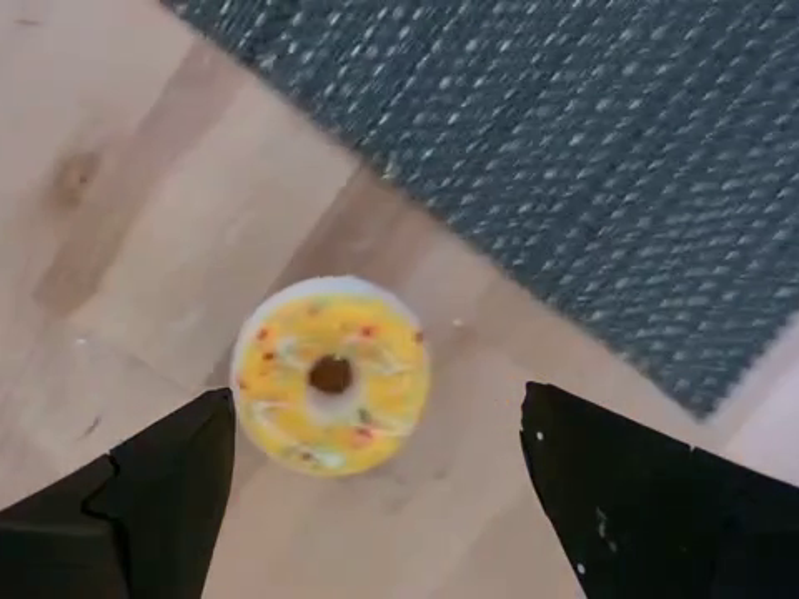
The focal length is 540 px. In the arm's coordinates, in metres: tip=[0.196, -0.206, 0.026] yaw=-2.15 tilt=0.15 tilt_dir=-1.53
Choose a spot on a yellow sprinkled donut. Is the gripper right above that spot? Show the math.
Yellow sprinkled donut: pixel (328, 363)
Spot straight below the gripper: (358, 367)
Offset right in the image ≈ -0.007 m
Offset up in the image ≈ 0.001 m
Image right, in the arm's axes = (cos(yaw), sin(yaw)) = (cos(-2.15), sin(-2.15)) = (-0.547, -0.837)
Image up, in the arm's axes = (-sin(yaw), cos(yaw)) = (0.837, -0.547)
Move = offset right * image right + offset up * image up = -0.007 * (-0.547, -0.837) + 0.001 * (0.837, -0.547) = (0.005, 0.005) m
New position = tip + move = (0.196, -0.206) + (0.005, 0.005) = (0.201, -0.201) m
Length of the move = sqrt(0.005^2 + 0.005^2) = 0.007 m
Lined up (within 0.02 m)? 0.007 < 0.02, so yes
